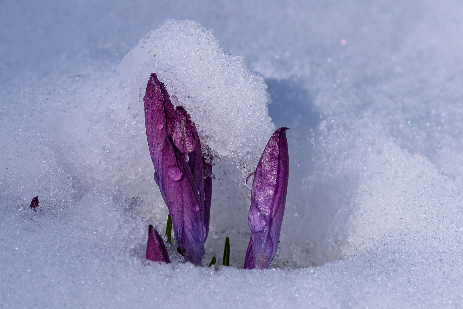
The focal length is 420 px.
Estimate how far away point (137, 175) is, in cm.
16.1
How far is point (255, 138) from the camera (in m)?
0.143
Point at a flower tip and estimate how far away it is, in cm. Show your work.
Position in the image: (156, 247)
Opposite edges: (149, 225), (160, 261)
Apparent size = √((160 - 149)² + (261 - 225)²) = 38 px
Actual size ≈ 1.0 cm
Distance = focal length × actual size / apparent size = 420 × 1.0 / 38 = 11.1 cm
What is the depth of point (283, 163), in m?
0.113
